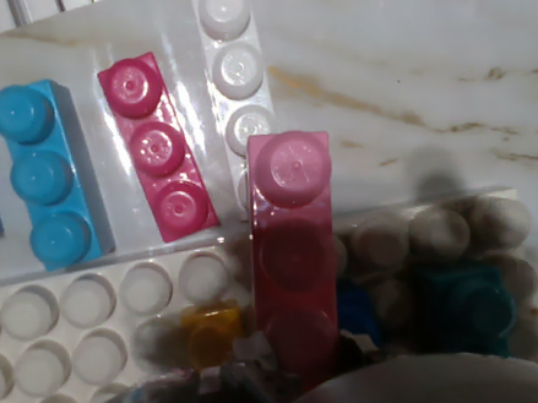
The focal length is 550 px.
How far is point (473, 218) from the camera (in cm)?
29.3
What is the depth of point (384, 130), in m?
0.320
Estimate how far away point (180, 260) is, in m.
0.306
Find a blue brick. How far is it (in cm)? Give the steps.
Location: (32, 109)
Edges: (24, 85), (79, 261)
Span in pixels = √((79 − 24)² + (261 − 85)²) = 184 px
Actual span ≈ 8.8 cm
Distance from the camera = focal length × actual span / span in pixels = 550 × 8.8 / 184 = 26.3 cm
